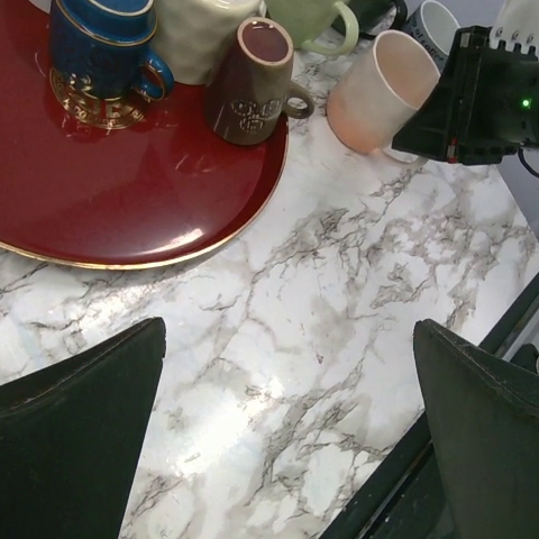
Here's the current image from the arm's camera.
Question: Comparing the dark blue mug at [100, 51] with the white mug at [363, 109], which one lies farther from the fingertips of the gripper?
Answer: the white mug

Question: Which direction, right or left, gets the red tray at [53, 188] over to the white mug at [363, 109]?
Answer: right

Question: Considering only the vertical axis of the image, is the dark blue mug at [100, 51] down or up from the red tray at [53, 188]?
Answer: up

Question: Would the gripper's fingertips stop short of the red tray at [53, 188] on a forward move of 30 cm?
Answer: nope

